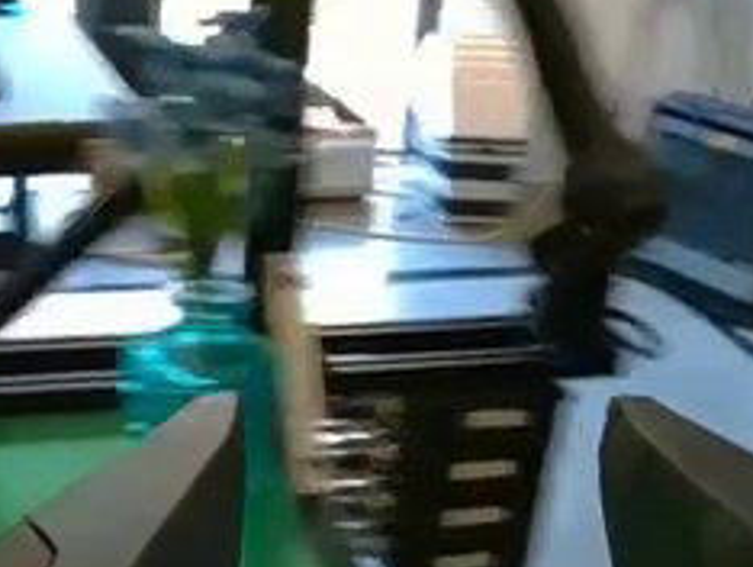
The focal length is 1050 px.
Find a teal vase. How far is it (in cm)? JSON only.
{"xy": [204, 355], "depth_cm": 57.5}
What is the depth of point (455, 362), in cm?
75.4
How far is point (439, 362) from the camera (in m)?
0.753
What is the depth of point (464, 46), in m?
3.260
